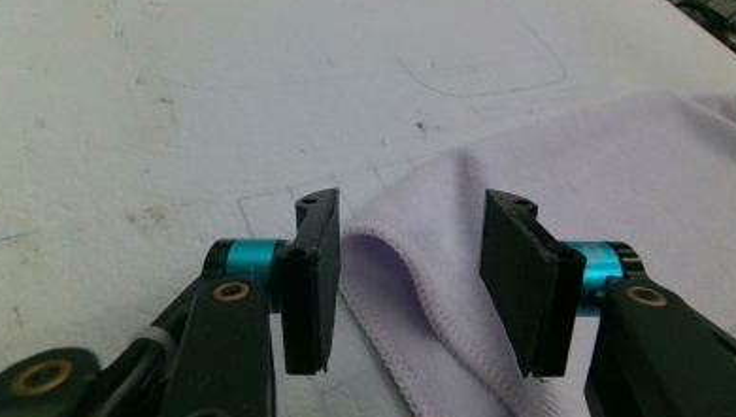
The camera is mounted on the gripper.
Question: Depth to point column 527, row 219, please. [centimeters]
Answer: The camera is 9 cm from point column 527, row 219.

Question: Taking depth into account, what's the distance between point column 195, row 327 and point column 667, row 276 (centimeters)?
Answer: Roughly 23 cm in a straight line.

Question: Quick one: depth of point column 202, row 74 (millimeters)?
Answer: The depth is 177 mm.

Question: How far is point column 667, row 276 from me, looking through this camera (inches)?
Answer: Somewhere near 8 in.

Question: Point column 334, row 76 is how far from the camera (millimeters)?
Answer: Looks like 205 mm.

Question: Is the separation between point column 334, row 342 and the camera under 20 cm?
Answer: yes

